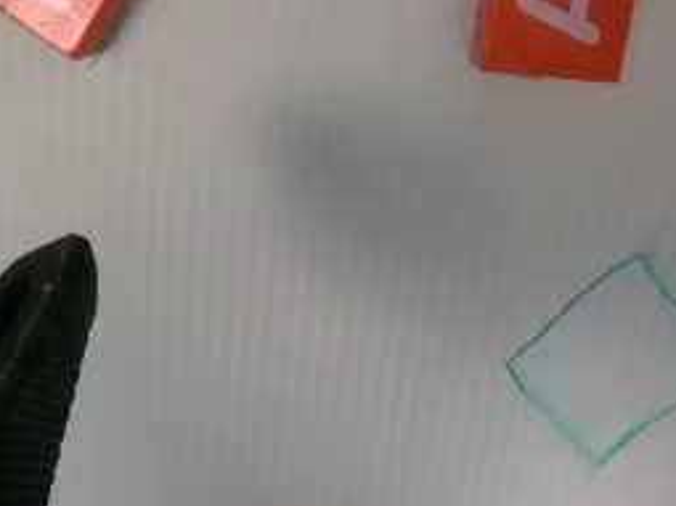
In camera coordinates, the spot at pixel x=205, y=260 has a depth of 0.204 m.
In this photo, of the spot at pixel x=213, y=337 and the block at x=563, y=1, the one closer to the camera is the block at x=563, y=1.
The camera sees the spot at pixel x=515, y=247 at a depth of 0.202 m.
